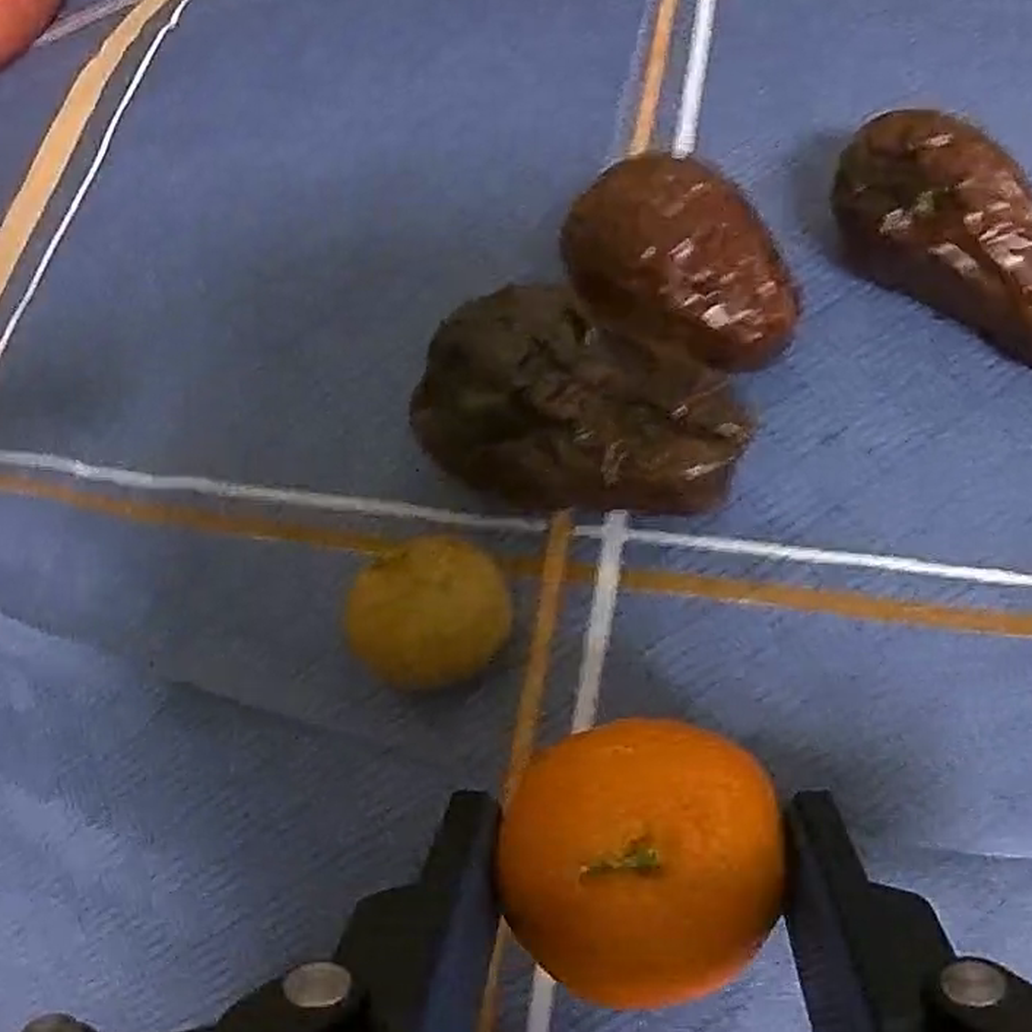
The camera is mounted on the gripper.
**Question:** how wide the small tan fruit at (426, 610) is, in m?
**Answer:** 0.029 m

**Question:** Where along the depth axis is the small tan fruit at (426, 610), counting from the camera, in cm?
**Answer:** 14.0 cm

